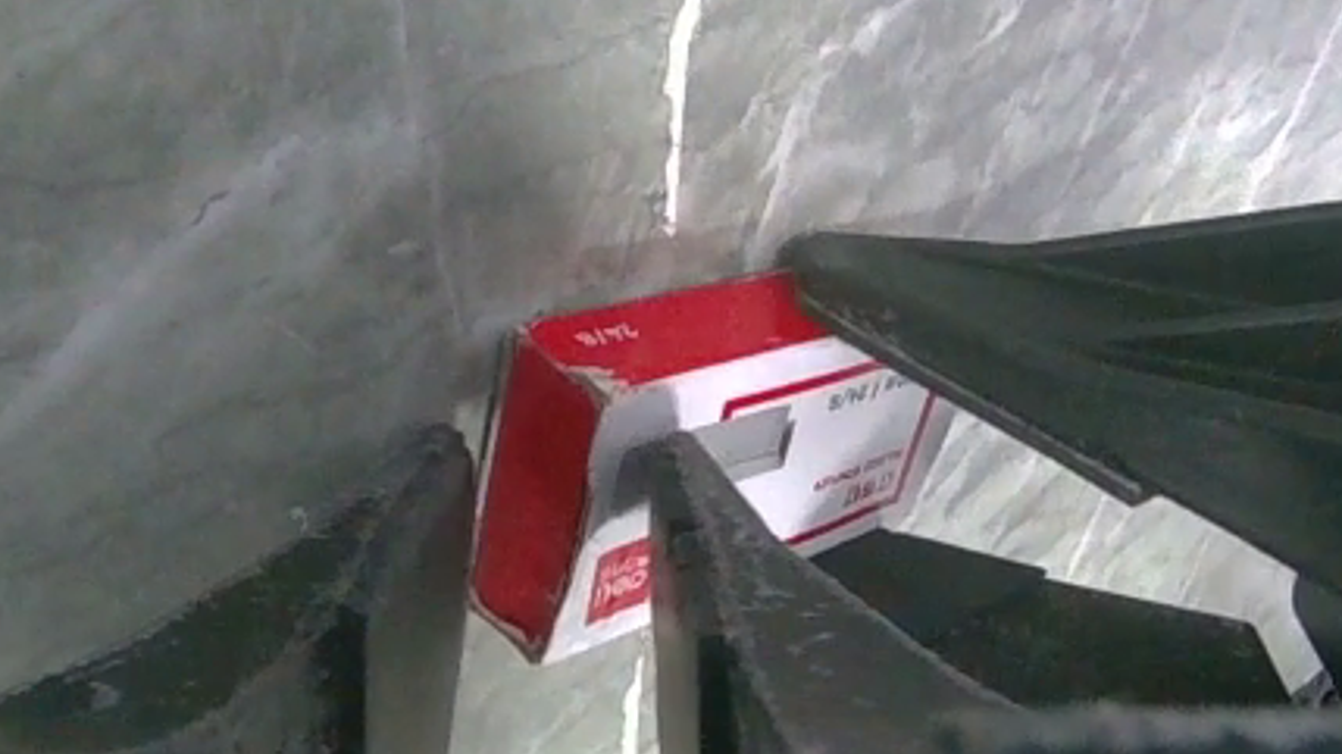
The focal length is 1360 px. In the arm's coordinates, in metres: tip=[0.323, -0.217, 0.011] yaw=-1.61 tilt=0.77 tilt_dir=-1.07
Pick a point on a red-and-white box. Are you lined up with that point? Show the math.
Red-and-white box: pixel (699, 361)
Going straight down, the gripper lands at: (554, 451)
Error right in the picture ~ 0.017 m
Error up in the picture ~ 0.008 m
Picture right, in the arm's axes = (cos(yaw), sin(yaw)) = (cos(-1.61), sin(-1.61)) = (-0.039, -0.999)
Picture up, in the arm's axes = (-sin(yaw), cos(yaw)) = (0.999, -0.039)
Move = error right * picture right + error up * picture up = 0.017 * (-0.039, -0.999) + 0.008 * (0.999, -0.039) = (0.007, -0.017) m
New position = tip + move = (0.323, -0.217) + (0.007, -0.017) = (0.330, -0.234) m
Distance to move = sqrt(0.007**2 + (-0.017)**2) = 0.018 m
Lined up (within 0.02 m)? 0.018 < 0.02, so yes
